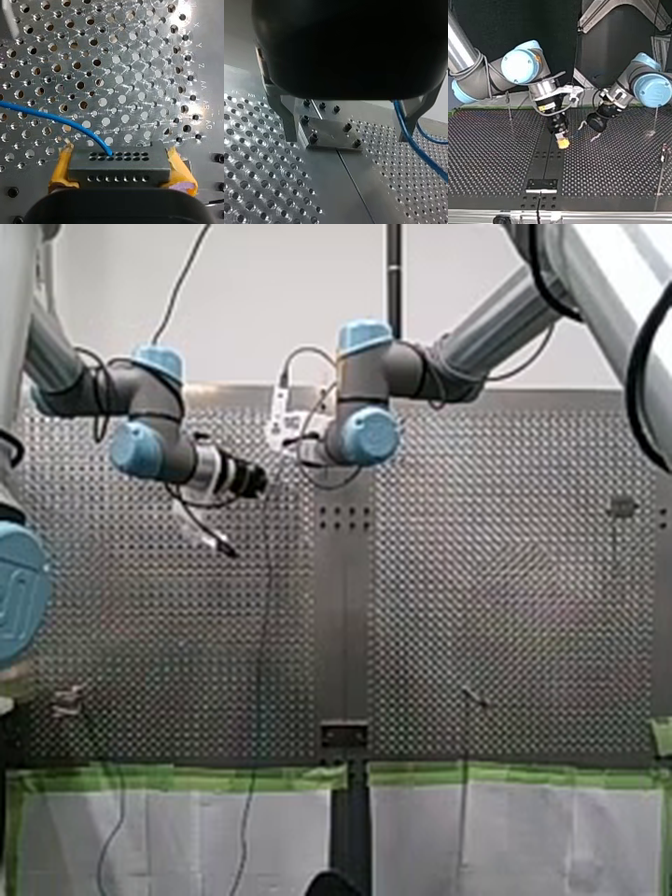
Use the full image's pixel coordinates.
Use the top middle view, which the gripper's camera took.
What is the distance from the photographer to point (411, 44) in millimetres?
78

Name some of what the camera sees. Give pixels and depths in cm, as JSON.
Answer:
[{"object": "small square plate", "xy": [331, 133], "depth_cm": 37.3}]

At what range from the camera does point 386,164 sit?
0.41 metres

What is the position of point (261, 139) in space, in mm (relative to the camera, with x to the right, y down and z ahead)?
(-77, 29, 292)

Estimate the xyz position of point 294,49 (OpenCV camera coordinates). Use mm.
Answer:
(-11, -17, 78)

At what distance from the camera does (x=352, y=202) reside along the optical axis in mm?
309

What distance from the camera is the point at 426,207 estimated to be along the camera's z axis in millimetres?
395

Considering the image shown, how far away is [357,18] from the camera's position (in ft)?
0.23

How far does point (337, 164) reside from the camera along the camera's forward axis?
34.1 cm

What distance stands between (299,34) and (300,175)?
9.17 inches

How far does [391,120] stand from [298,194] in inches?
12.56

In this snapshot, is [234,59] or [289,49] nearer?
[289,49]

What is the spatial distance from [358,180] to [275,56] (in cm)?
28.5

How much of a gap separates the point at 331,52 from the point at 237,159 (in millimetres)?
206

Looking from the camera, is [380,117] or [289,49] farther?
[380,117]

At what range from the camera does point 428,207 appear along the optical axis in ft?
1.31

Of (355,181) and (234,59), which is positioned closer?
(355,181)

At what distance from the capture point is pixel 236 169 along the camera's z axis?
24.5cm
